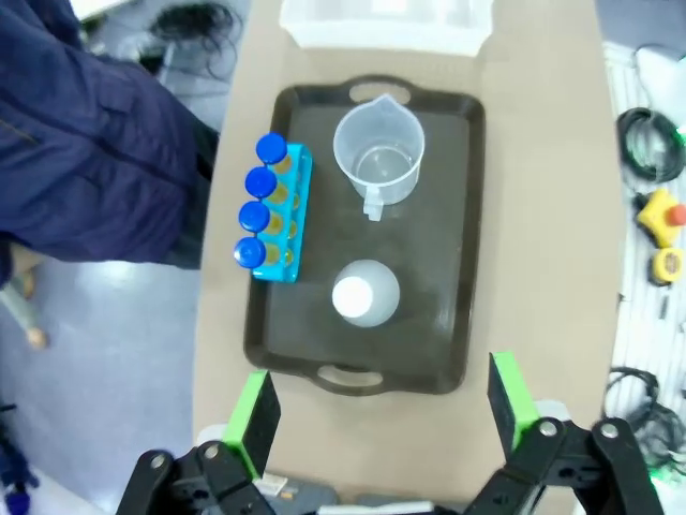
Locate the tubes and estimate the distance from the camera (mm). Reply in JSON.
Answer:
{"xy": [254, 218], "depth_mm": 410}

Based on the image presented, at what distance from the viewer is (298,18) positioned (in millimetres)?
505

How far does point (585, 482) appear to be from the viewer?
78 millimetres

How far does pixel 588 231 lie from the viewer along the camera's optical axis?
18.19 inches

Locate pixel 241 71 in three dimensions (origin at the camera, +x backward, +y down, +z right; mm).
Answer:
(-549, -304, -164)

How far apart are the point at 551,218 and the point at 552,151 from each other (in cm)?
9.6

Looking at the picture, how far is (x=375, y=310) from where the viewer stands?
1.319ft

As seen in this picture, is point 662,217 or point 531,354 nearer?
point 531,354

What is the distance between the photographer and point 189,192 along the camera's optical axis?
2.175ft

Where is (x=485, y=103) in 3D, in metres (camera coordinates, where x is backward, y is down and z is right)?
(-0.492, -0.225, 0.196)

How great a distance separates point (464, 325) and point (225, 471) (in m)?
0.41

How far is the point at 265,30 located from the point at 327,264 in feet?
1.31

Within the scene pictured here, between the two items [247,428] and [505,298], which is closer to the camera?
[247,428]

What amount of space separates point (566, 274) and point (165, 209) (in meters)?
0.63

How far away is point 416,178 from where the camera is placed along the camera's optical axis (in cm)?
45.4

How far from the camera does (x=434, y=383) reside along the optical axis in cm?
46.8

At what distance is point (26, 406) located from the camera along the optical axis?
1.69 meters

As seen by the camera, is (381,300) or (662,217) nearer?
(381,300)
